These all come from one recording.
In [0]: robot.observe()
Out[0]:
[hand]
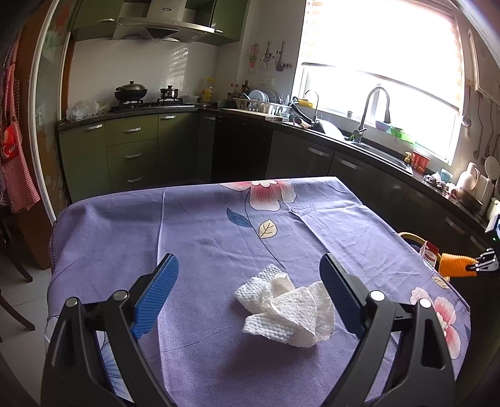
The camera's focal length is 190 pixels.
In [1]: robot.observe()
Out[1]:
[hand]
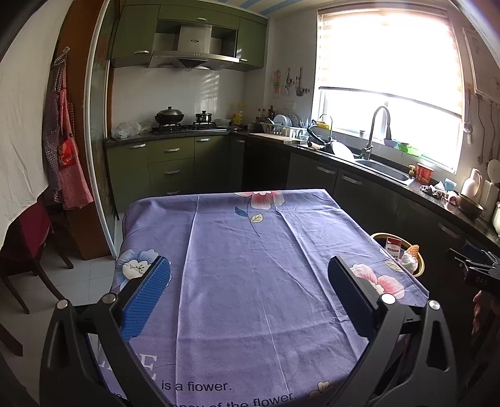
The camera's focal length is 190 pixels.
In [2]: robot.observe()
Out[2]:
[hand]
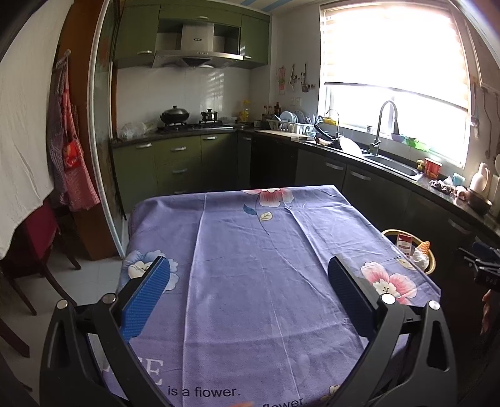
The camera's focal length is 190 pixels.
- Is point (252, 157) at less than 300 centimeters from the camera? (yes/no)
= yes
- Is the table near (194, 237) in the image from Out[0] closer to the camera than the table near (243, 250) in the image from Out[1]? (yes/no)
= yes
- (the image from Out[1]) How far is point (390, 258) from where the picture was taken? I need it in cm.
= 36.9
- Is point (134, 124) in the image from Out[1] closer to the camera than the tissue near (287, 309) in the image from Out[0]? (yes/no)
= no
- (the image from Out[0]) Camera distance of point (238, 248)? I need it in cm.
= 25.9
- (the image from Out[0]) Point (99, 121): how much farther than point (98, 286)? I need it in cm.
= 84.3
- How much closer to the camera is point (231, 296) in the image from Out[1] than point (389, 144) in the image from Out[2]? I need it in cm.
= 81.4
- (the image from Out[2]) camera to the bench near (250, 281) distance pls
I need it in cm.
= 30.7
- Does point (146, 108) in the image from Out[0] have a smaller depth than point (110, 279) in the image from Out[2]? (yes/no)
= no
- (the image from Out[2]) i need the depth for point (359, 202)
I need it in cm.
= 93.4
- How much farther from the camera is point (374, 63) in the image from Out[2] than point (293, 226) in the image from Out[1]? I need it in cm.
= 51.8
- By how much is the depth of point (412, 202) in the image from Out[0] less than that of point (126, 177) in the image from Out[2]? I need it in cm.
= 88.0
